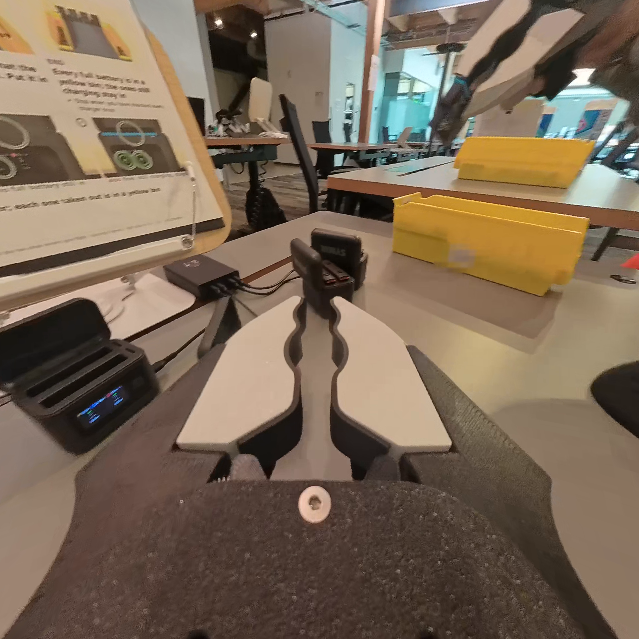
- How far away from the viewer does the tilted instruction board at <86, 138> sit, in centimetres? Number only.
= 23.6
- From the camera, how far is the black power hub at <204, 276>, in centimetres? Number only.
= 39.1
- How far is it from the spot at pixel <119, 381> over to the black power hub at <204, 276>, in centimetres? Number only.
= 21.2
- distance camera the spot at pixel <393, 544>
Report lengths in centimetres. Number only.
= 4.4
